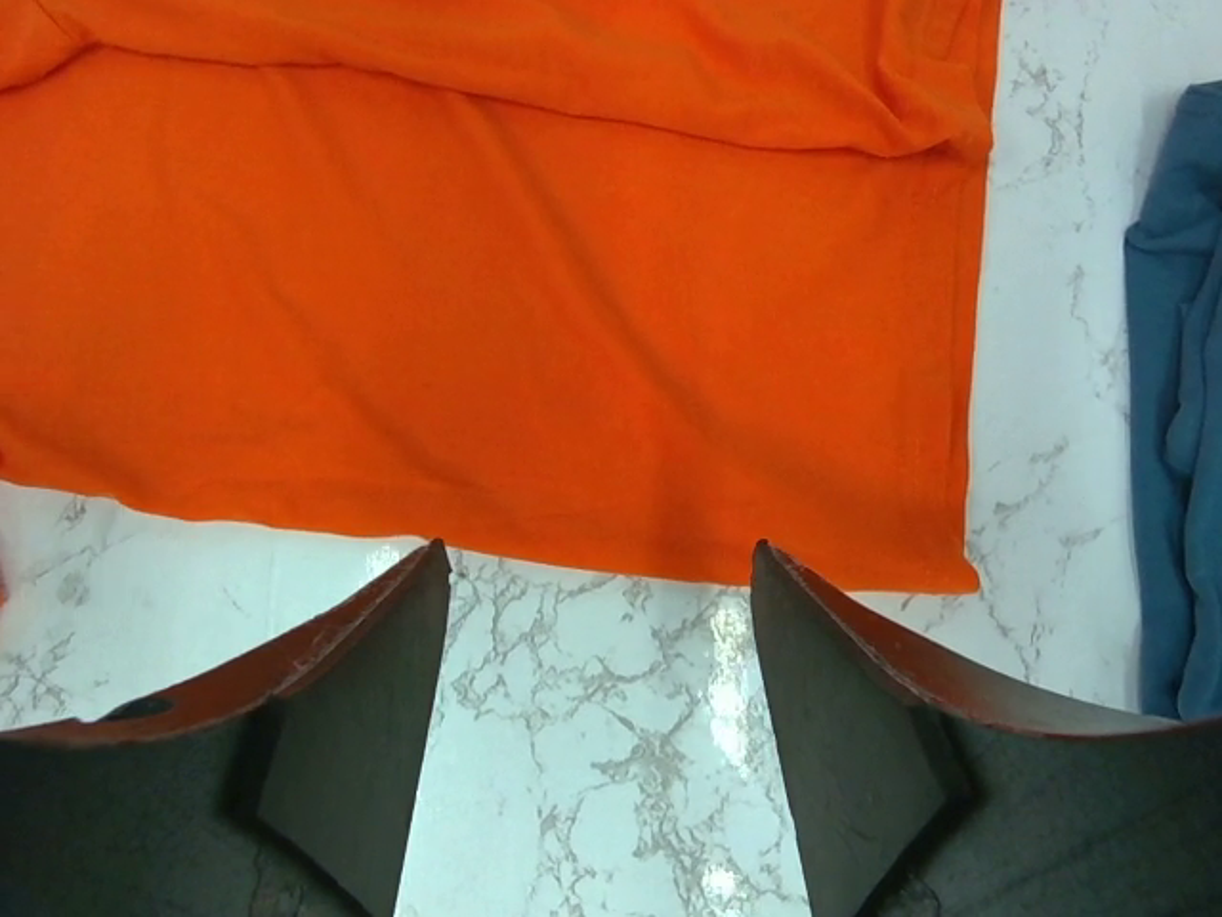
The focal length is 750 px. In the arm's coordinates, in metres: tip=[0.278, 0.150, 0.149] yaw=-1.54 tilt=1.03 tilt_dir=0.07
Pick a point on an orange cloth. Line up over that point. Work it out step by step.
Orange cloth: pixel (596, 285)
Going straight down, the gripper lands at: (620, 573)
Gap right in the image ≈ -0.009 m
Gap up in the image ≈ 0.113 m
Image right, in the arm's axes = (cos(yaw), sin(yaw)) = (cos(-1.54), sin(-1.54)) = (0.031, -1.000)
Image up, in the arm's axes = (-sin(yaw), cos(yaw)) = (1.000, 0.031)
Move = gap right × image right + gap up × image up = -0.009 × (0.031, -1.000) + 0.113 × (1.000, 0.031) = (0.113, 0.013) m
Target = tip + move = (0.278, 0.150) + (0.113, 0.013) = (0.391, 0.163) m
Distance to move = √(0.113² + 0.013²) = 0.114 m
Lined up before moving (within 0.02 m)? 0.114 ≥ 0.02, so no
